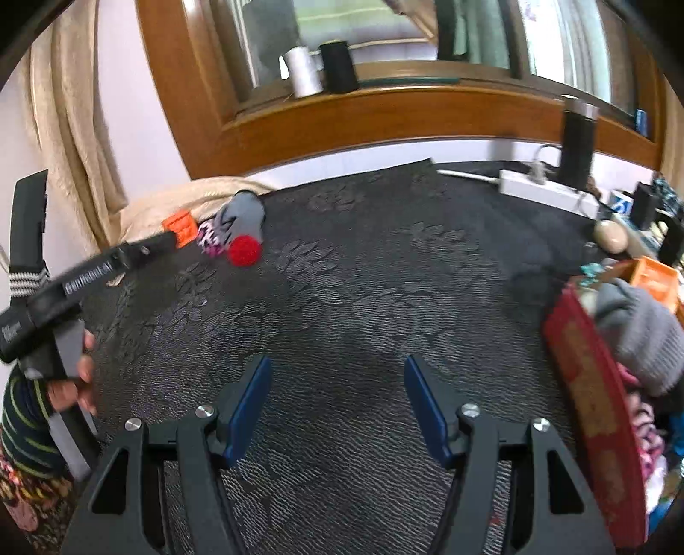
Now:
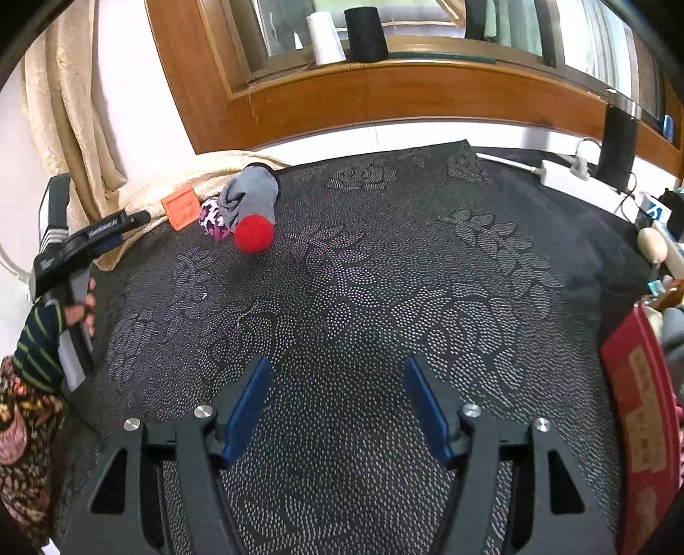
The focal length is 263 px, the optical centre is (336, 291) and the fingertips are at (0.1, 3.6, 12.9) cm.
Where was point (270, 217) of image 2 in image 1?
[258, 236]
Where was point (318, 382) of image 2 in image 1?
[295, 364]
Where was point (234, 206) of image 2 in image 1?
[227, 228]
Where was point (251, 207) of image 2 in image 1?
[242, 229]
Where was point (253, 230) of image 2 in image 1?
[244, 248]
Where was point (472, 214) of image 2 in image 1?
[426, 225]
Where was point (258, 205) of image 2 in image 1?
[247, 226]
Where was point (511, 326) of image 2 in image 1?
[452, 313]
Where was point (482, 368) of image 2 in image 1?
[425, 346]
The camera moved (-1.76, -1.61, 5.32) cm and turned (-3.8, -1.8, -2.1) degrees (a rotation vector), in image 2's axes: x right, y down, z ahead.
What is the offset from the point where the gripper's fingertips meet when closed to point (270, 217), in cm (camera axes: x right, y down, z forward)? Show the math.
Same point in image 1: (258, 236)
Lens distortion: small
With the camera's turn undone = (258, 236) rotated by (3.8, 1.8, 2.1) degrees = (268, 215)
Disparity in x = 268 − 270 = -2 px, too small to triangulate
Depth by eye ≈ 26.8 cm
Right of the camera ≈ -7.0 cm
Down from the camera ≈ -7.9 cm
From the fingertips = (right, down, depth) − fingertips = (-7.0, -7.9, 26.8) − (0.1, 3.6, 12.9) = (-7.1, -11.5, 13.9) cm
Between the fingers? no
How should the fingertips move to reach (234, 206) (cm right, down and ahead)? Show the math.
Same point in image 1: (227, 228)
Lens distortion: small
With the camera's turn undone = (227, 228) rotated by (3.8, 1.8, 2.1) degrees = (237, 206)
Disparity in x = 237 − 234 = 3 px, too small to triangulate
Depth by eye ≈ 25.7 cm
Right of the camera ≈ -10.9 cm
Down from the camera ≈ -9.1 cm
From the fingertips = (right, down, depth) − fingertips = (-10.9, -9.1, 25.7) − (0.1, 3.6, 12.9) = (-11.0, -12.7, 12.8) cm
Between the fingers? no
